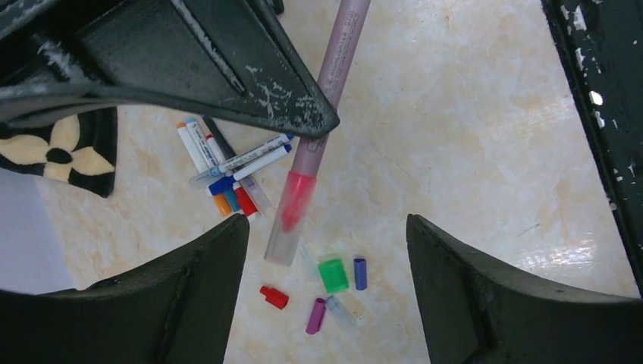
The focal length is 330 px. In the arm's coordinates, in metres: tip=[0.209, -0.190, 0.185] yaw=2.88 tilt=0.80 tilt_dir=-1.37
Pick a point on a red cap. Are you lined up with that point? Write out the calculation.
Red cap: pixel (277, 299)
Where the gripper would land if it went straight down: (404, 173)
Offset right in the picture ≈ -0.131 m
Offset up in the picture ≈ -0.148 m
Picture right, in the arm's axes = (cos(yaw), sin(yaw)) = (cos(2.88), sin(2.88)) = (-0.966, 0.259)
Picture up, in the arm's axes = (-sin(yaw), cos(yaw)) = (-0.259, -0.966)
Move = offset right × picture right + offset up × picture up = -0.131 × (-0.966, 0.259) + (-0.148) × (-0.259, -0.966) = (0.165, 0.109) m
Goal = tip + move = (0.209, -0.190) + (0.165, 0.109) = (0.374, -0.081) m
Distance to move = √(0.165² + 0.109²) = 0.198 m
Lined up (within 0.02 m)? 0.198 ≥ 0.02, so no
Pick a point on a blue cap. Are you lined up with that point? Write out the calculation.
Blue cap: pixel (358, 262)
Where the gripper would land if it went straight down: (404, 173)
Offset right in the picture ≈ -0.042 m
Offset up in the picture ≈ -0.092 m
Picture right, in the arm's axes = (cos(yaw), sin(yaw)) = (cos(2.88), sin(2.88)) = (-0.966, 0.259)
Picture up, in the arm's axes = (-sin(yaw), cos(yaw)) = (-0.259, -0.966)
Move = offset right × picture right + offset up × picture up = -0.042 × (-0.966, 0.259) + (-0.092) × (-0.259, -0.966) = (0.064, 0.078) m
Goal = tip + move = (0.209, -0.190) + (0.064, 0.078) = (0.273, -0.112) m
Distance to move = √(0.064² + 0.078²) = 0.101 m
Lined up (within 0.02 m)? 0.101 ≥ 0.02, so no
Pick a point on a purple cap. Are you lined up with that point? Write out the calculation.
Purple cap: pixel (318, 312)
Where the gripper would land if it went straight down: (404, 173)
Offset right in the picture ≈ -0.084 m
Offset up in the picture ≈ -0.155 m
Picture right, in the arm's axes = (cos(yaw), sin(yaw)) = (cos(2.88), sin(2.88)) = (-0.966, 0.259)
Picture up, in the arm's axes = (-sin(yaw), cos(yaw)) = (-0.259, -0.966)
Move = offset right × picture right + offset up × picture up = -0.084 × (-0.966, 0.259) + (-0.155) × (-0.259, -0.966) = (0.121, 0.128) m
Goal = tip + move = (0.209, -0.190) + (0.121, 0.128) = (0.330, -0.062) m
Distance to move = √(0.121² + 0.128²) = 0.176 m
Lined up (within 0.02 m)? 0.176 ≥ 0.02, so no
